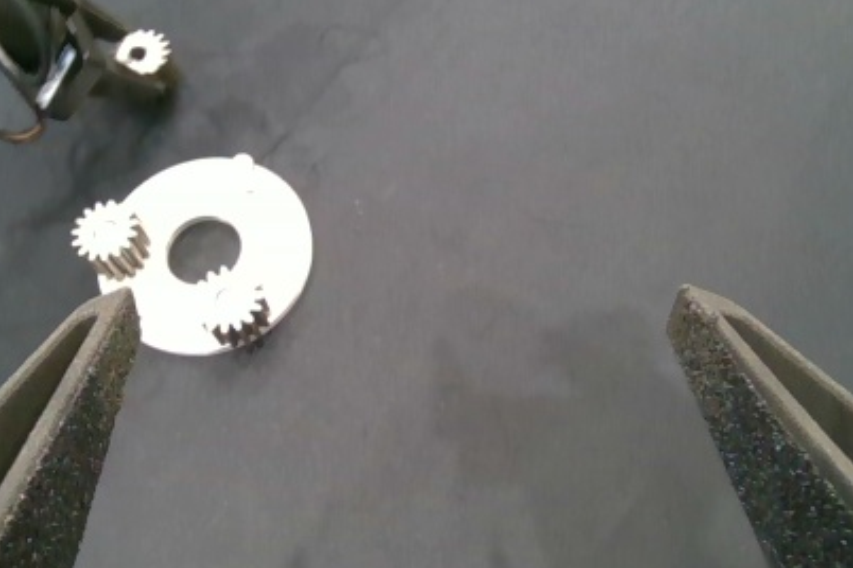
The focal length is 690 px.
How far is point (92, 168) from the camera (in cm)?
47.9
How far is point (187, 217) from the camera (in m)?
0.447
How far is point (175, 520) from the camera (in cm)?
38.6
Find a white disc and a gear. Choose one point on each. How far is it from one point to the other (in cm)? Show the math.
White disc: at (219, 189), depth ≈ 44.9 cm
Gear: at (111, 242), depth ≈ 42.2 cm
Gap across the image ≈ 7.3 cm
Depth gap = 44.9 - 42.2 = 2.7 cm
Straight-line distance = sqrt(gap across the image^2 + depth gap^2) = sqrt(7.3^2 + 2.7^2) = 7.8 cm
